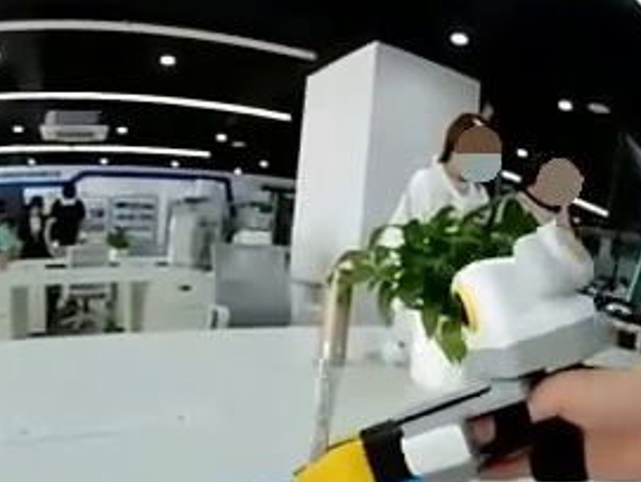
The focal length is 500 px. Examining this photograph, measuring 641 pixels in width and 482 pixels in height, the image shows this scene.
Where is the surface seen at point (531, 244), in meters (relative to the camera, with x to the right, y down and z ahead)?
(0.106, -0.003, 0.240)

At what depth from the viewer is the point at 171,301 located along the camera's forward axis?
281.4 centimetres

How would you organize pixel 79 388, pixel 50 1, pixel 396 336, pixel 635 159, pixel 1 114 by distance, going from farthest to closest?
1. pixel 1 114
2. pixel 50 1
3. pixel 635 159
4. pixel 396 336
5. pixel 79 388

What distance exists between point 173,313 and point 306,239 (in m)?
1.268

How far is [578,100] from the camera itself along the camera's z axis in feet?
12.136

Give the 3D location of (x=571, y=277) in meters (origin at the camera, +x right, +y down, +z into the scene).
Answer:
(0.124, 0.012, 0.227)

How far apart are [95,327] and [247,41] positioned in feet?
9.055

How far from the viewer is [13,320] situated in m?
2.262

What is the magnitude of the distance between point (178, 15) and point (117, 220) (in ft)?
8.040

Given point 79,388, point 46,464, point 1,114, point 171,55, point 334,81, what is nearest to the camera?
point 46,464

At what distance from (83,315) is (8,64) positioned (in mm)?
2462

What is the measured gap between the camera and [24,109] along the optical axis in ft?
14.987

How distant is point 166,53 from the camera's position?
13.023ft

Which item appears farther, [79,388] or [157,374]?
[157,374]

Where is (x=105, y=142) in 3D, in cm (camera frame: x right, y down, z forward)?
(-227.0, -117.7, 501.3)

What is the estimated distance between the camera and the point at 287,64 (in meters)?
4.267

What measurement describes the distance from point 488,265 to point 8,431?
0.550m

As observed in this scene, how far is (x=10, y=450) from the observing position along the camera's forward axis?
43.4 centimetres

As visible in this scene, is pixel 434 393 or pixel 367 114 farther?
pixel 367 114

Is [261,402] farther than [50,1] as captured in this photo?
No

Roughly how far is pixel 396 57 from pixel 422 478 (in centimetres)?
339.4

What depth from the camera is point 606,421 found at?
0.660ft

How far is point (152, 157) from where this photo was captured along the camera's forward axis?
5.208 metres
